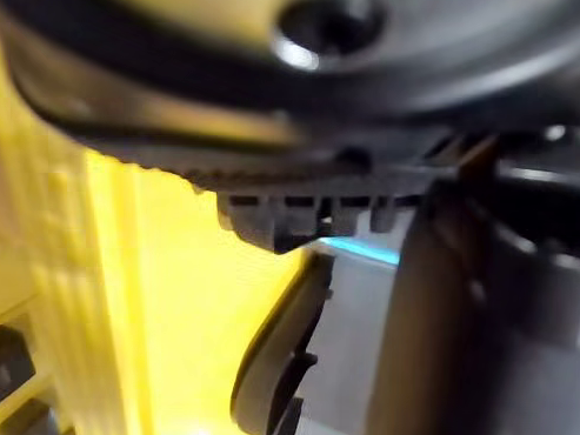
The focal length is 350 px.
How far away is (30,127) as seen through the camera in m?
0.121

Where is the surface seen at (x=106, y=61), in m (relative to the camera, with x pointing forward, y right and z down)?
(0.052, -0.024, -0.021)

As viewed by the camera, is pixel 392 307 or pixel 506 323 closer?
pixel 506 323

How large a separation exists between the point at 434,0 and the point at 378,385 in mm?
63

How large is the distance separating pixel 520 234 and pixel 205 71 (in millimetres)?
47

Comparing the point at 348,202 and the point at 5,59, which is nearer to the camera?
the point at 5,59

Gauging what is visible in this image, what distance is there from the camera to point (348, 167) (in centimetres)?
6.2

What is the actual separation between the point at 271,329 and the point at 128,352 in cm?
24.1

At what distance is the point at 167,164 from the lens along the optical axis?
68mm

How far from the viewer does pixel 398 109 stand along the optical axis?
48mm

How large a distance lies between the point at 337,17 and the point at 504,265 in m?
0.038

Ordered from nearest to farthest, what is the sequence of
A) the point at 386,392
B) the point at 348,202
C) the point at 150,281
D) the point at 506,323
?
the point at 506,323 → the point at 386,392 → the point at 348,202 → the point at 150,281

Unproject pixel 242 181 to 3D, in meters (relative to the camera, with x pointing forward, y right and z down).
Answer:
(0.075, -0.009, -0.007)

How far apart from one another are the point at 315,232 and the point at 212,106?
0.198 feet

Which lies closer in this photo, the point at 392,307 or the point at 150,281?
the point at 392,307

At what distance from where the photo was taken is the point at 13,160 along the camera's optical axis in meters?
0.131

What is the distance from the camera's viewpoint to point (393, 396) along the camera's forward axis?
58 mm

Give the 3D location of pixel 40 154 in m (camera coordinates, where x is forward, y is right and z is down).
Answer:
(0.126, -0.081, -0.020)

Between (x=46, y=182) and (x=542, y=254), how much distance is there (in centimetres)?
14.8

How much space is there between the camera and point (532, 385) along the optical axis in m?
0.039

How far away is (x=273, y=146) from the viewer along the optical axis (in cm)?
5.7

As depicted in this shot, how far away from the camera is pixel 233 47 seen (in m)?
0.049

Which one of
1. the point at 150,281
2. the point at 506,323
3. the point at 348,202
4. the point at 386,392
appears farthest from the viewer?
the point at 150,281
